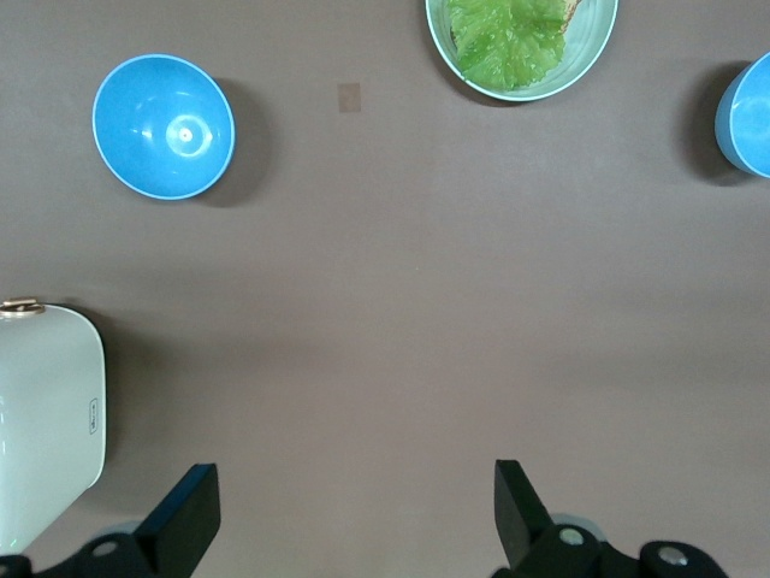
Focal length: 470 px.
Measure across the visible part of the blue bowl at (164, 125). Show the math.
Real span ≈ 13.5 cm
Edges: (164, 54), (164, 199)
Span in pixels = 199 - 54 = 145 px
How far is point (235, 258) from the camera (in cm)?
53.2
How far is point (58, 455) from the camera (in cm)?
46.1
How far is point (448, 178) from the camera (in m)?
0.526
